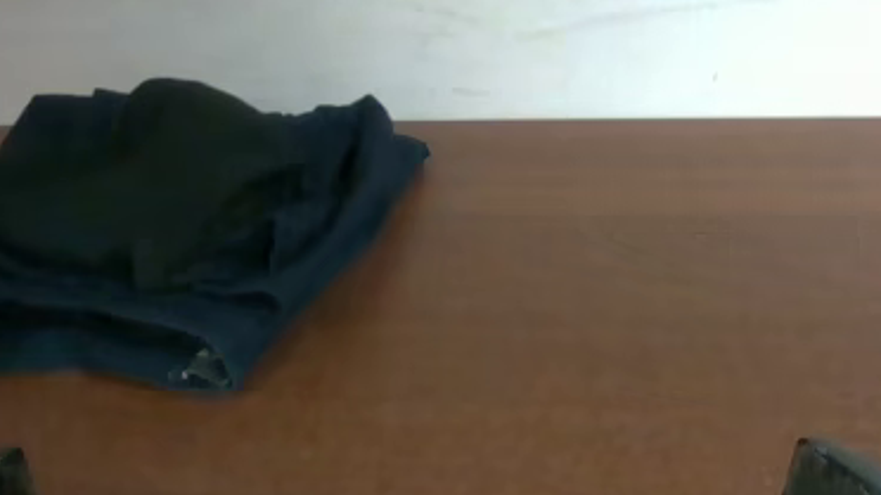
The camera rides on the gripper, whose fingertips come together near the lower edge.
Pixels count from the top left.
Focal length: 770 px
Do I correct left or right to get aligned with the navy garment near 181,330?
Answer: Left!
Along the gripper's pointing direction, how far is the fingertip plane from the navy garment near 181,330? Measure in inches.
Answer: About 8.8 inches along the axis.
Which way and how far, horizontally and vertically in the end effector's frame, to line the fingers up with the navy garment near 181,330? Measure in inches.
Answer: You'd move 4.3 inches to the left and 5.2 inches down.
